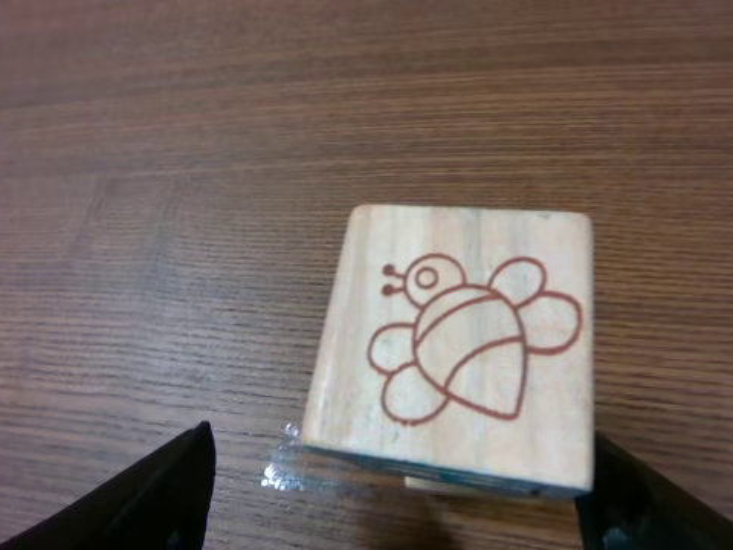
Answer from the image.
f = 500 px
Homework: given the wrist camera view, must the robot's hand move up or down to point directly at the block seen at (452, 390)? Up
